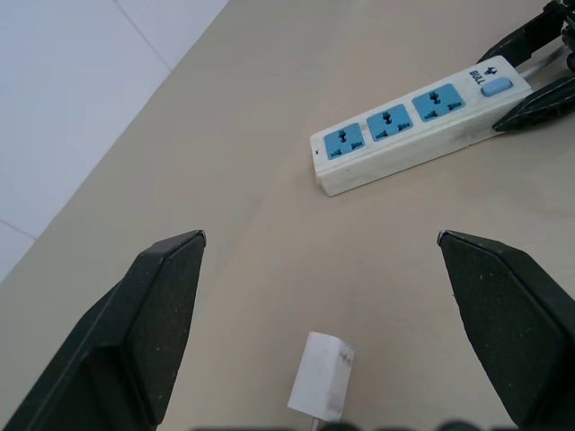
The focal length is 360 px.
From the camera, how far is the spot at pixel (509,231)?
239mm
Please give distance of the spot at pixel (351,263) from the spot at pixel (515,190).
129mm
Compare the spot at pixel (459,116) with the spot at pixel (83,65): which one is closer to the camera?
the spot at pixel (459,116)
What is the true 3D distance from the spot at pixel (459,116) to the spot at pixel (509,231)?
94mm
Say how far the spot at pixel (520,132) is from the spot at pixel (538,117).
20mm
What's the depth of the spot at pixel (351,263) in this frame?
280mm
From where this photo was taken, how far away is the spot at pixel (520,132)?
276mm
